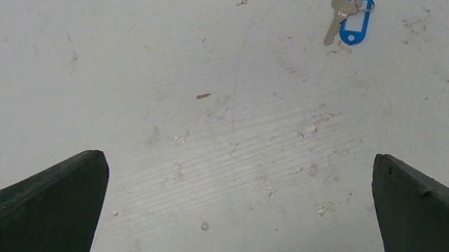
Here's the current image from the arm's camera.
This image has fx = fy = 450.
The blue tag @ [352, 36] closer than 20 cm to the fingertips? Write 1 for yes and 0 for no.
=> 0
